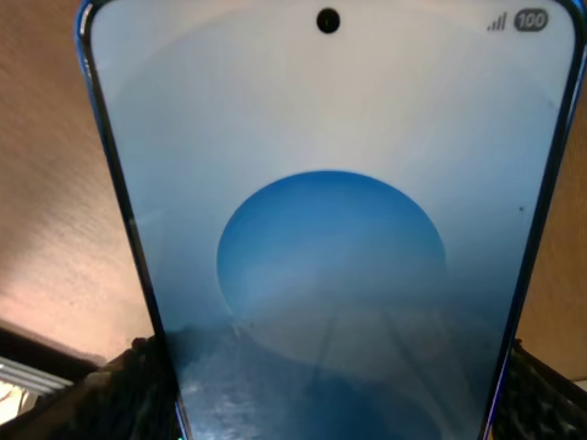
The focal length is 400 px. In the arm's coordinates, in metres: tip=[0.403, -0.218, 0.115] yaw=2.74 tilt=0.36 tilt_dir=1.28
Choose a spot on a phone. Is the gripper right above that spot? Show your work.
Phone: at (334, 130)
Where the gripper would land: (338, 361)
Error right in the image: about -0.001 m
Error up in the image: about 0.055 m
Image right, in the arm's axes = (cos(yaw), sin(yaw)) = (cos(2.74), sin(2.74)) = (-0.920, 0.391)
Image up, in the arm's axes = (-sin(yaw), cos(yaw)) = (-0.391, -0.920)
Move = error right * image right + error up * image up = -0.001 * (-0.920, 0.391) + 0.055 * (-0.391, -0.920) = (-0.021, -0.051) m
Target = tip + move = (0.403, -0.218) + (-0.021, -0.051) = (0.382, -0.269) m
Length of the move = sqrt((-0.021)^2 + (-0.051)^2) = 0.055 m
Lined up (within 0.02 m)? 0.055 >= 0.02, so no
